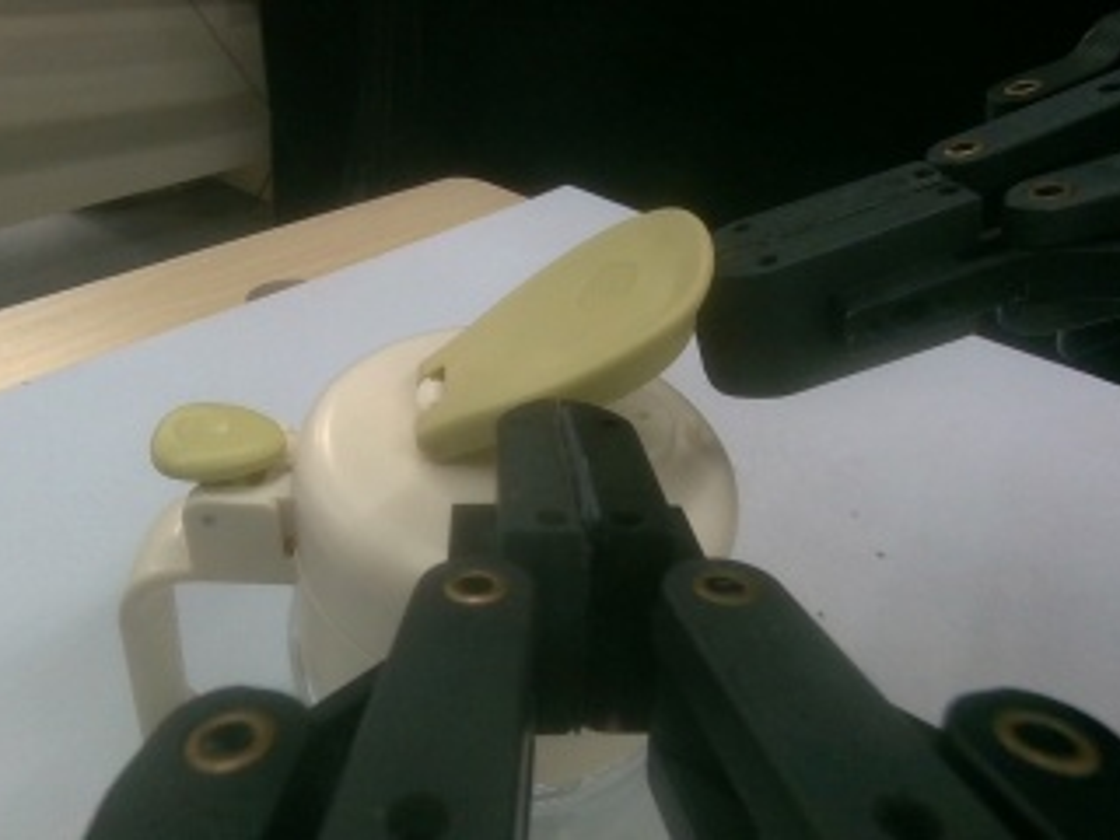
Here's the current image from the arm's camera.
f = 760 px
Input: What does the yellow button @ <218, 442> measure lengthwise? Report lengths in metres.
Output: 0.021 meters.
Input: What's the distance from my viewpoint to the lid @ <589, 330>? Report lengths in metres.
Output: 0.101 meters.
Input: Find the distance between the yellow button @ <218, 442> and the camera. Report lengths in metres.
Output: 0.127 meters.
